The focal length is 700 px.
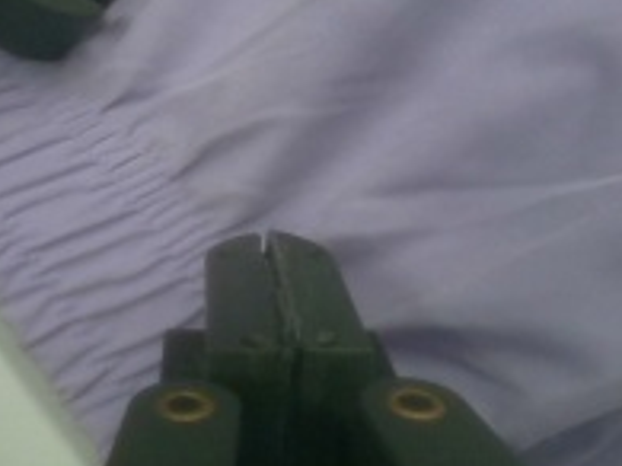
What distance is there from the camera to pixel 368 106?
141 mm

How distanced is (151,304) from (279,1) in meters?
0.08

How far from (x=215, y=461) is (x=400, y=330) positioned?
0.06 m

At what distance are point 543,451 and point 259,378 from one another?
45mm

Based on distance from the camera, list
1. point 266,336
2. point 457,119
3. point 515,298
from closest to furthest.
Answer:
point 266,336 < point 515,298 < point 457,119

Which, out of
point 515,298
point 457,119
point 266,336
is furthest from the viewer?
point 457,119

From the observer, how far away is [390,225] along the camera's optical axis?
0.403 ft

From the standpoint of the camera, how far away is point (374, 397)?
0.239 ft

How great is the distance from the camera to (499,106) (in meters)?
0.13

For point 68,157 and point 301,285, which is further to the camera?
point 68,157

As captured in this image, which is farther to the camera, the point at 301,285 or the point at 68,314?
the point at 68,314

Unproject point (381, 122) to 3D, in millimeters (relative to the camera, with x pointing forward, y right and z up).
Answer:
(138, 13, 21)

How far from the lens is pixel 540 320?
10.5cm

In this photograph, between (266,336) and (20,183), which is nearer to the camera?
(266,336)

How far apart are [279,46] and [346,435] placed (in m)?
0.10

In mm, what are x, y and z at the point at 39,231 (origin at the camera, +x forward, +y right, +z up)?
(131, -53, 0)

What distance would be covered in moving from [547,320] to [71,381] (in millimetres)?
76

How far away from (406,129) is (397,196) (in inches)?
0.64

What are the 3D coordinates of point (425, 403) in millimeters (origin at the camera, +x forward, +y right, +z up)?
(73, 11, -17)

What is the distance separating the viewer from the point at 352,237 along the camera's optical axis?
0.12m

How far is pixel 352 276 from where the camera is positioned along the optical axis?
117mm

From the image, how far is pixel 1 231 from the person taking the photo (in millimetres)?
131

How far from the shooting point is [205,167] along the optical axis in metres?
0.14
